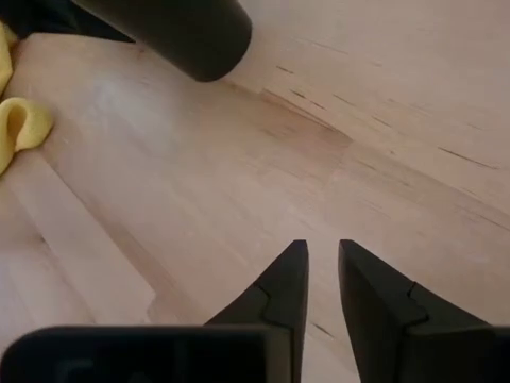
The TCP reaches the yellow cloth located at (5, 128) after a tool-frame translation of 0.278 m left, 0.002 m up and 0.219 m forward.
